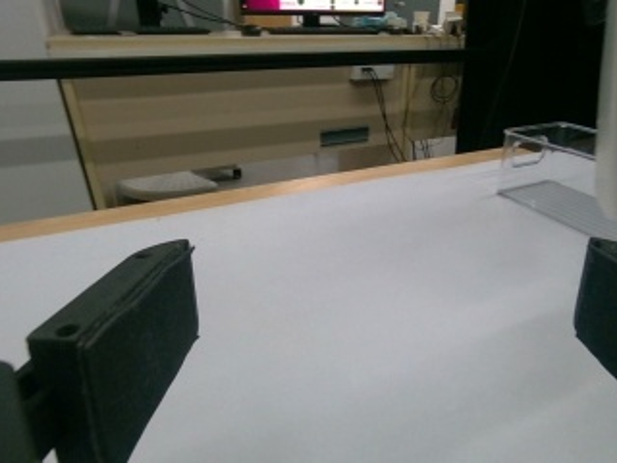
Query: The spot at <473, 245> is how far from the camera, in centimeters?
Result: 36 centimeters
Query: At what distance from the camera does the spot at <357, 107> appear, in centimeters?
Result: 161 centimeters
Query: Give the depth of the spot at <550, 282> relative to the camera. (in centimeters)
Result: 31 centimeters
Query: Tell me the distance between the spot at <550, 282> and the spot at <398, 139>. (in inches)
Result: 59 inches
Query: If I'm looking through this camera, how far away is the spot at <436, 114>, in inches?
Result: 68 inches
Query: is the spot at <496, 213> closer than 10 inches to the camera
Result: No
